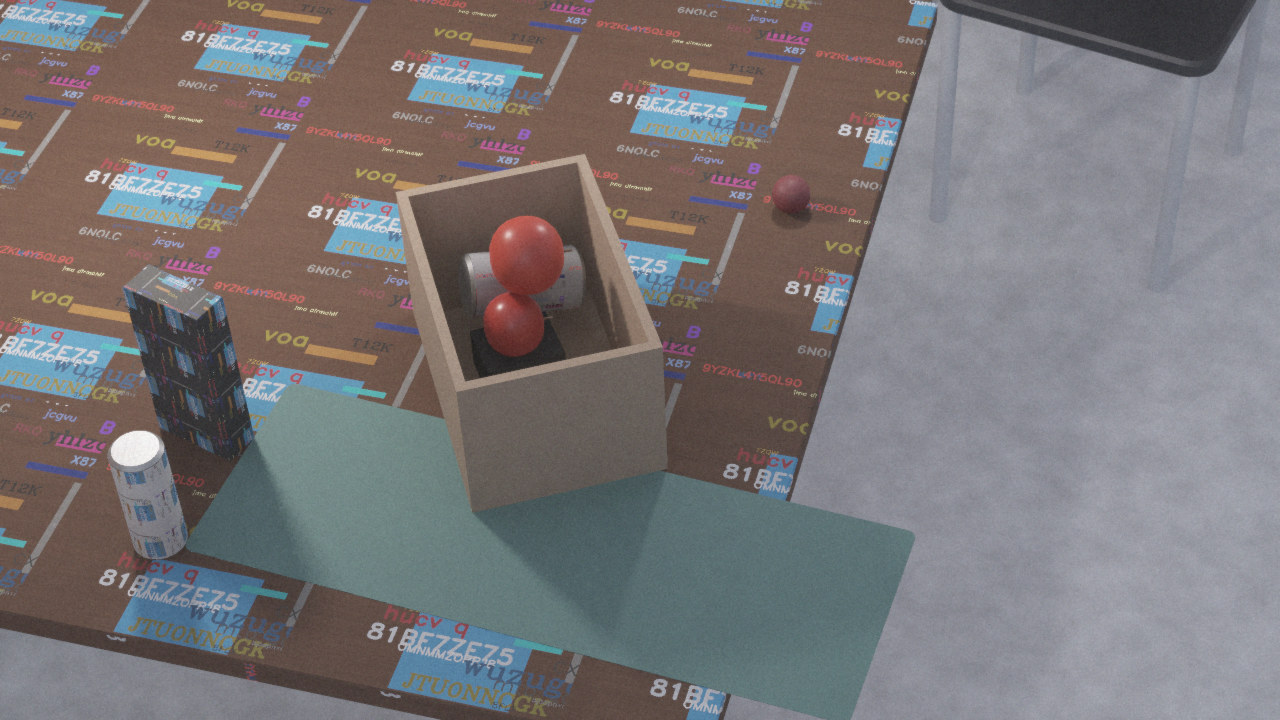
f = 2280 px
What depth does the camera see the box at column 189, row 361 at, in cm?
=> Roughly 222 cm
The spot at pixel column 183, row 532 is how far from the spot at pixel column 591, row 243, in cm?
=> Roughly 51 cm
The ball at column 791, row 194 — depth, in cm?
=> Roughly 252 cm
